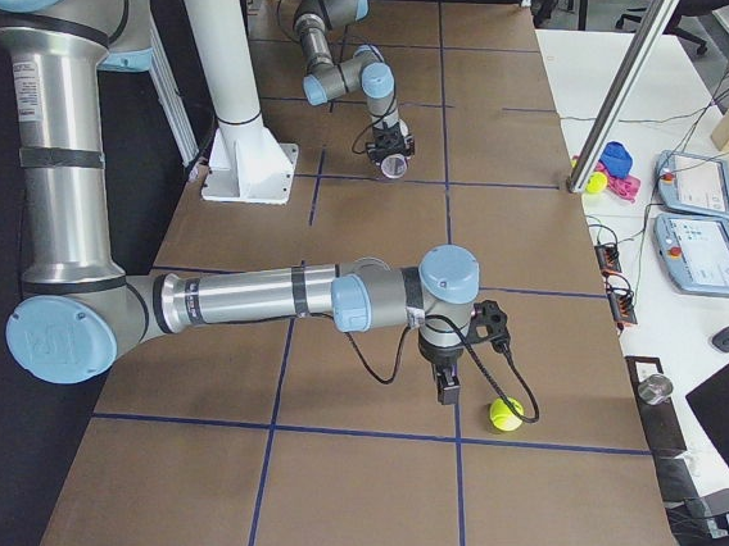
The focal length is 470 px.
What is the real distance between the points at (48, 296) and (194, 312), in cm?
20.8
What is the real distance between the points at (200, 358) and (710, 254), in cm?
147.5
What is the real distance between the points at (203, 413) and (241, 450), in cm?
12.4
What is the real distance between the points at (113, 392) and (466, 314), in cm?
83.8
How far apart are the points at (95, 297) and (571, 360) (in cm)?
98.9
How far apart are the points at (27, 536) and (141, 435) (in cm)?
32.1
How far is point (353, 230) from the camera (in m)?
1.352
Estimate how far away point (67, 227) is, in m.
0.566
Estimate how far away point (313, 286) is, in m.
0.726
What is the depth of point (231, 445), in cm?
100.0
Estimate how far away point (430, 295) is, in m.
0.603
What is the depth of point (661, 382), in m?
1.095
